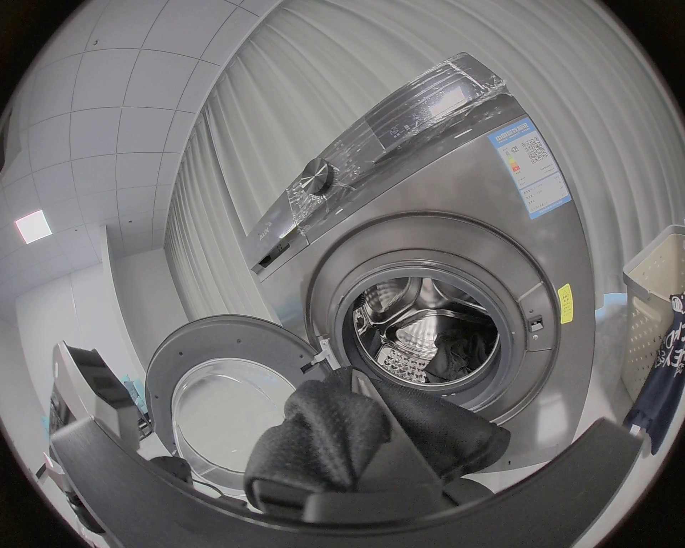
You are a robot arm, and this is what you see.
Question: I'd like the distance from the camera to the spot at [254, 368].
1) 60.0 cm 2) 16.6 cm 3) 31.6 cm
Answer: 3

Question: Estimate, in the real 3D scene, the distance from the spot at [460, 328] to the spot at [254, 368].
1) 108.0 cm 2) 52.0 cm
Answer: 2

Question: Quick one: the spot at [327, 113] or the spot at [460, 328], which is farther out from the camera?
1) the spot at [327, 113] 2) the spot at [460, 328]
Answer: 1

Question: So how far away from us is the spot at [341, 148] in this picture?
1) 10.8 cm 2) 16.3 cm 3) 24.6 cm
Answer: 3

